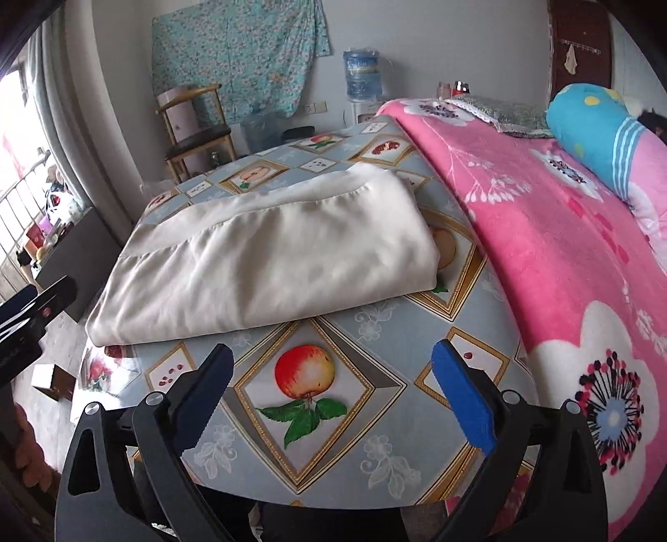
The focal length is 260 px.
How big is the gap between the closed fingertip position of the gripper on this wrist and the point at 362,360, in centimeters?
10.8

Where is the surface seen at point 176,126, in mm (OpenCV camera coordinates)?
(-1084, -1052, 1342)

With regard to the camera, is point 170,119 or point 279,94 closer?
point 170,119

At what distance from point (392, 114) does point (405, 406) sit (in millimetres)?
762

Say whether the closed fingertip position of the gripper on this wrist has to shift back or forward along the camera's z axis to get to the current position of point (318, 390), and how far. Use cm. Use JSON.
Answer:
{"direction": "forward", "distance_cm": 8.1}

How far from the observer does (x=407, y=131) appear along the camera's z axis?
559mm

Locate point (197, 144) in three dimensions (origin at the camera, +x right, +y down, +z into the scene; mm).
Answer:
(-734, -724, 1144)

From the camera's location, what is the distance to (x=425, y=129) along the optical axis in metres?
0.514

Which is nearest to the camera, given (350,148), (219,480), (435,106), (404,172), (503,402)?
(503,402)

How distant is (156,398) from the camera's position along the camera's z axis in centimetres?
6.5

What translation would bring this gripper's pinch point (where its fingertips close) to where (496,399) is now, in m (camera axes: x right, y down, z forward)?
(0.055, 0.005, -0.064)

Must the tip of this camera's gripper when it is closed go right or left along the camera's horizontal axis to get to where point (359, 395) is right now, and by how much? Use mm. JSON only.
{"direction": "right", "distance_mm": 24}

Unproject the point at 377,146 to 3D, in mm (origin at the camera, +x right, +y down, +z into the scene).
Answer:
(101, -278, 500)

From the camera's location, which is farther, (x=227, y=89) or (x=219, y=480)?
(x=227, y=89)

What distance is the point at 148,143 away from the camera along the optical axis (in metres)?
1.281

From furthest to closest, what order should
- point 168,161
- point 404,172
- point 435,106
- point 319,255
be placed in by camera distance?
point 168,161, point 435,106, point 404,172, point 319,255

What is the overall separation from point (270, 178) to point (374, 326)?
0.397 meters

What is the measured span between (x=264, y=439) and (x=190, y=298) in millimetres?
167

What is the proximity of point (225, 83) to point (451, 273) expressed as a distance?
6.709 feet

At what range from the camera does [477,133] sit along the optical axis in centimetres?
51.1

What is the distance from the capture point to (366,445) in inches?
6.77

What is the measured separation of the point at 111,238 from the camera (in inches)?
44.99

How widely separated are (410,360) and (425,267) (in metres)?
0.093

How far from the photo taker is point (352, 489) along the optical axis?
0.149m

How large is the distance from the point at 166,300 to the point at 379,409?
26.1cm

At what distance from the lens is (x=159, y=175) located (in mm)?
1445
